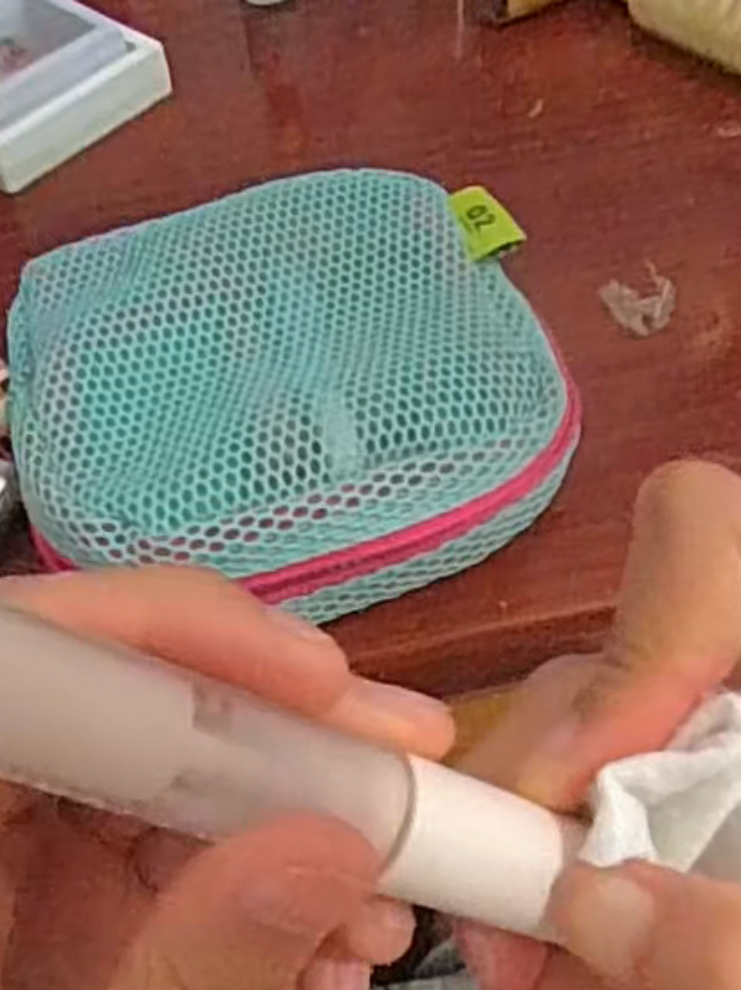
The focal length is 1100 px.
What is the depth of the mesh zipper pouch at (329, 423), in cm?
31.6
